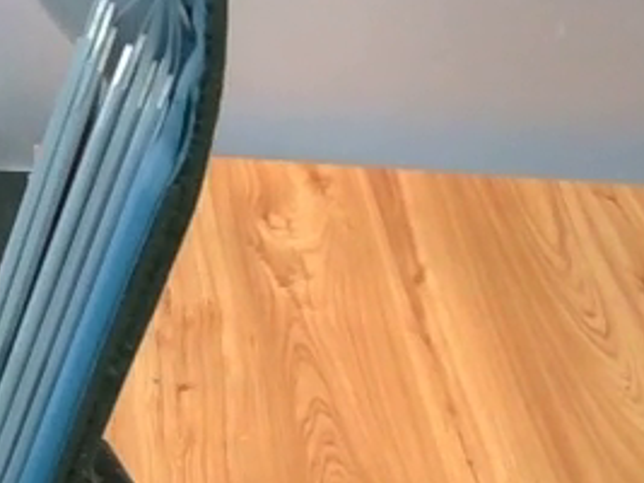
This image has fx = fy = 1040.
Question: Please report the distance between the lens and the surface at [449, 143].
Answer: The camera is 84.0 cm from the surface at [449, 143].

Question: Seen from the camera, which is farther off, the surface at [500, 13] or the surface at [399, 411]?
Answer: The surface at [500, 13], it's more distant.

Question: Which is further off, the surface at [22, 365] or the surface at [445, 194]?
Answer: The farther one is the surface at [445, 194].

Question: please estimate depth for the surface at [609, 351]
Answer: That's 72.1 cm.

